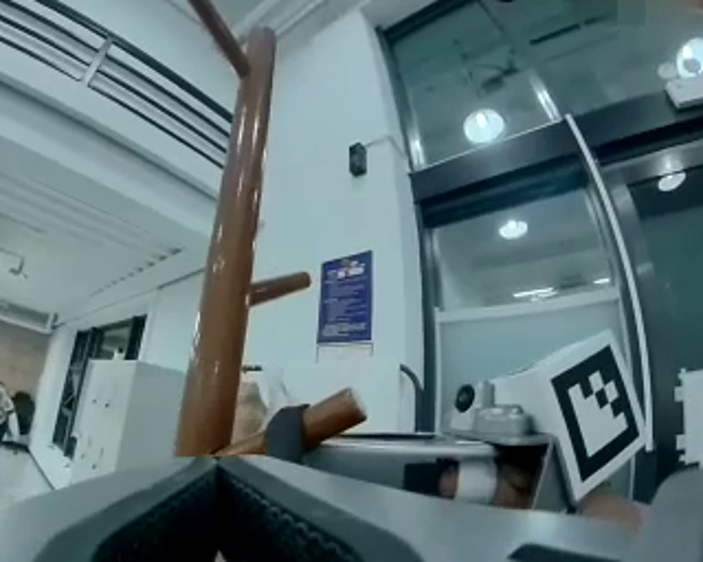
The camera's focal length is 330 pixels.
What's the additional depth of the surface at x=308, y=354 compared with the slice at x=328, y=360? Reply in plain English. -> I can't answer that: there isn't a slice in the photo.
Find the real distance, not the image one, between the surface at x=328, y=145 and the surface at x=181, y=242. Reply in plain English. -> Roughly 1.19 metres.
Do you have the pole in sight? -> Yep.
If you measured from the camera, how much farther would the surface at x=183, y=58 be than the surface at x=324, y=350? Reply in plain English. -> Looks like 0.73 metres.
